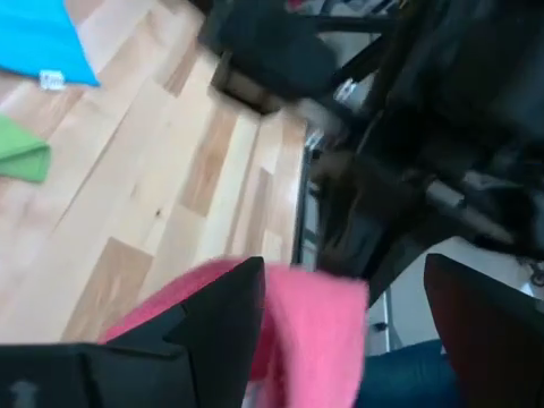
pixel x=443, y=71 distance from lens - 134 millimetres
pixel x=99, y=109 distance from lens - 422 millimetres
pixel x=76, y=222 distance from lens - 353 millimetres
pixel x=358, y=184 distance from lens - 144 millimetres
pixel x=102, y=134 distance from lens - 411 millimetres
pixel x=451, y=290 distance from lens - 84 millimetres
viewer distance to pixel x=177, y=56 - 549 millimetres
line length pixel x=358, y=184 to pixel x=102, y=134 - 348 millimetres
